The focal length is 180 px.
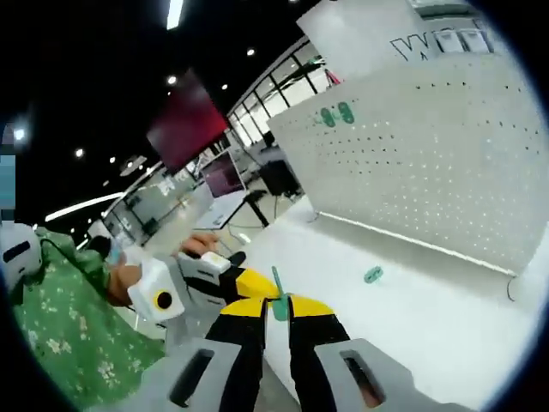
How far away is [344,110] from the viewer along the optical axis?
0.29 m

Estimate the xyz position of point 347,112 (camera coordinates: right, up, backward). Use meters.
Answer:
(0.131, 0.188, -0.283)

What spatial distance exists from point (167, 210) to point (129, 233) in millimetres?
1493

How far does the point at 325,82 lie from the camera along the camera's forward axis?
2837mm

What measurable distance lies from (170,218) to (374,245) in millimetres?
5705

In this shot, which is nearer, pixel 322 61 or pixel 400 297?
pixel 400 297

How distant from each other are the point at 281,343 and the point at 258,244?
0.41 metres

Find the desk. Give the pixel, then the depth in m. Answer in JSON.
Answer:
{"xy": [412, 299], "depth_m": 0.246}

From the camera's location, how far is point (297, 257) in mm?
522

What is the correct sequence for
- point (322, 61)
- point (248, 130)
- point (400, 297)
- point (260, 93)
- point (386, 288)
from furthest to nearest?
1. point (248, 130)
2. point (260, 93)
3. point (322, 61)
4. point (386, 288)
5. point (400, 297)

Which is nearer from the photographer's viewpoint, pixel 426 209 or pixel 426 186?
pixel 426 186

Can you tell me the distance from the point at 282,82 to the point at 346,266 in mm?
4585

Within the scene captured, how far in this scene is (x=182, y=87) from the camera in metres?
0.56

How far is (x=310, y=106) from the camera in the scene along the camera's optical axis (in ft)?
1.12

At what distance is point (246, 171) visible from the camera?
4.77m

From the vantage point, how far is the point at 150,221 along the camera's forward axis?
4.61 m

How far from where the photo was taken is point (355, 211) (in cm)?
47.3

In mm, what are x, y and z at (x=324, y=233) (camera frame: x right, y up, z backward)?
(147, -64, -550)
